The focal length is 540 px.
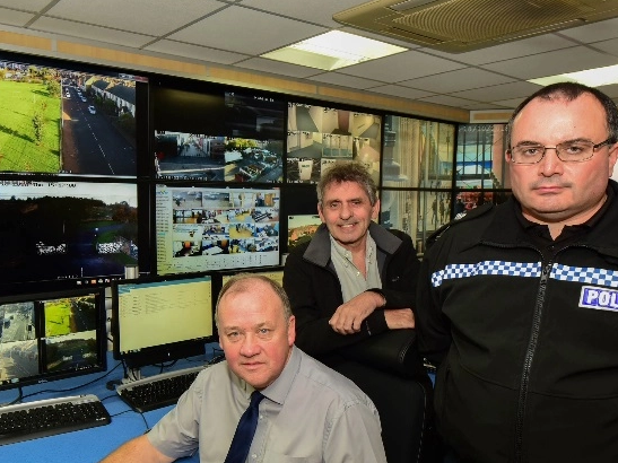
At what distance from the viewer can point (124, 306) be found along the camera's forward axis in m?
2.13

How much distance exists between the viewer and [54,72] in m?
2.94

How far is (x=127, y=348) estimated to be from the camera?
7.04ft

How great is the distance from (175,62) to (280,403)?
8.99 ft

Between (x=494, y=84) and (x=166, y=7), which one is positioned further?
(x=494, y=84)

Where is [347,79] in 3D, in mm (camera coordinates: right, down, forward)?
(248, -1119, 4242)

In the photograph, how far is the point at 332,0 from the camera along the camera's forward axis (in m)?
2.59

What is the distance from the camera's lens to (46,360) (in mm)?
1928

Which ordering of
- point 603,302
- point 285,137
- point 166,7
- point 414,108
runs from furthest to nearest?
1. point 414,108
2. point 285,137
3. point 166,7
4. point 603,302

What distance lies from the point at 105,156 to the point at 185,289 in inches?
49.9

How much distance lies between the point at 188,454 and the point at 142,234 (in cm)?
197

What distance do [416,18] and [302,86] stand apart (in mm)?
1845

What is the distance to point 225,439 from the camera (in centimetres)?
148

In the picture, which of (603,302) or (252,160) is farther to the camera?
(252,160)

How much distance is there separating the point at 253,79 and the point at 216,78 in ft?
1.09

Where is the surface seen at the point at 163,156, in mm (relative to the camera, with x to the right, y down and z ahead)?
(-952, -484, 3431)

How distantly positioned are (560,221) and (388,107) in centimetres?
382

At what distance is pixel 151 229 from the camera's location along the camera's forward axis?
3377 millimetres

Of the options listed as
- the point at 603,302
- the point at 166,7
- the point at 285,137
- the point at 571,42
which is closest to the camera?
the point at 603,302

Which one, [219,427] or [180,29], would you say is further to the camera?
[180,29]

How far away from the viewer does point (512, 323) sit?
137 centimetres

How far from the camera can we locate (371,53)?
3620 mm

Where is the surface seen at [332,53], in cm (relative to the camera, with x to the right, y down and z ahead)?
(12, -115, 372)
